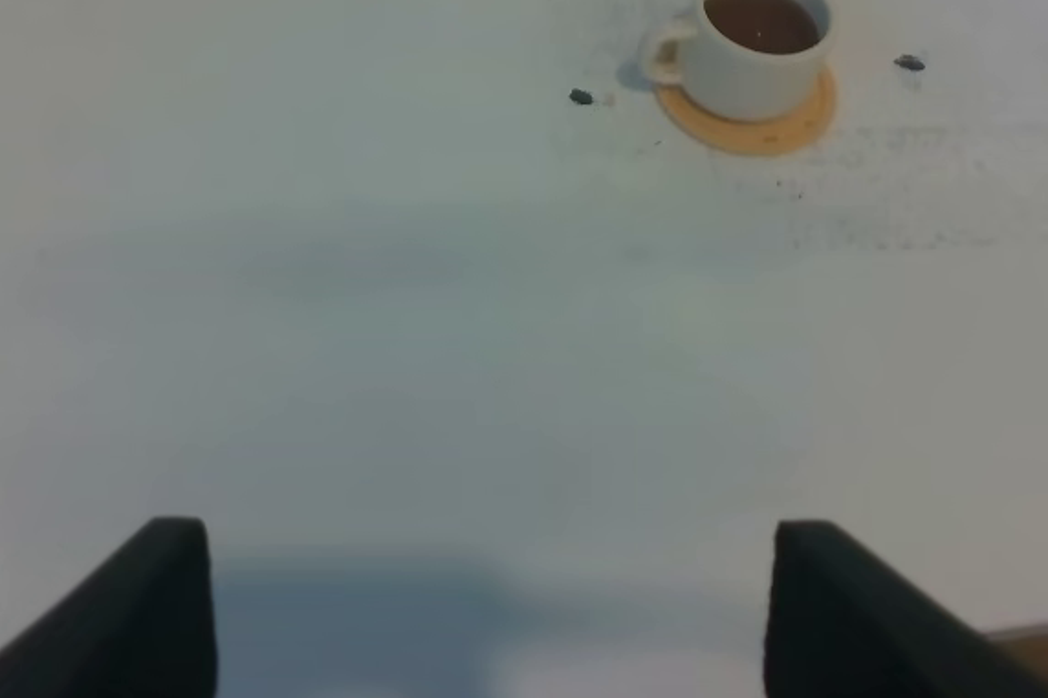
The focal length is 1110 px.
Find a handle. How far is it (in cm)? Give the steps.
Pixel: (658, 50)
Endpoints: (656, 81), (677, 18)
Span in pixels = √((677 - 656)² + (81 - 18)²) = 66 px
True span ≈ 2.6 cm
Distance from the camera = focal length × true span / span in pixels = 1110 × 2.6 / 66 = 43.7 cm
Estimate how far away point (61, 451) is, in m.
0.342
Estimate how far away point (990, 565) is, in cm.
34.1
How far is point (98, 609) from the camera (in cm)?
9.8
